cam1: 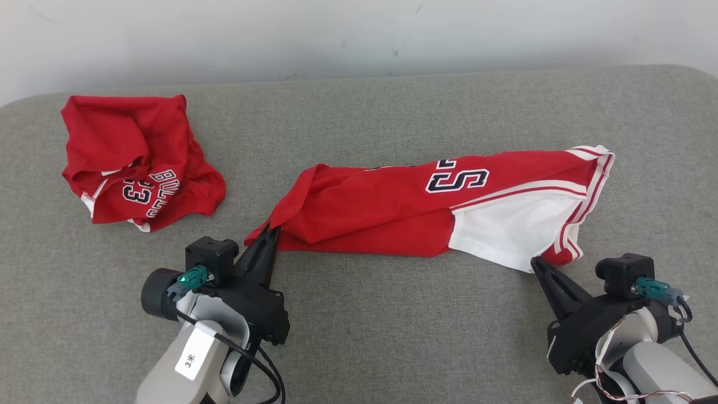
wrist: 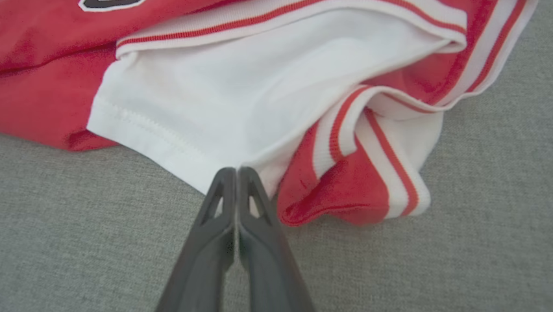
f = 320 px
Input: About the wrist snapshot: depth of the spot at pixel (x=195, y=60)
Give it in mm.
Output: around 142mm
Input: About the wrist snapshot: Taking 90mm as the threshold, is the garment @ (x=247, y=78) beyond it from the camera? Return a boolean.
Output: true
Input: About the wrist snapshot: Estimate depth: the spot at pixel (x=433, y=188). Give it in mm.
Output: around 143mm
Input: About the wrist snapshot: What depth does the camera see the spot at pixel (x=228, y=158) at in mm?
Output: around 139mm
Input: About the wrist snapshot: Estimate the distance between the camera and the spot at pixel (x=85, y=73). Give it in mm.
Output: around 150mm
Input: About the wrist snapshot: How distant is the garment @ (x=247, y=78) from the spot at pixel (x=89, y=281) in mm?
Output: around 111mm
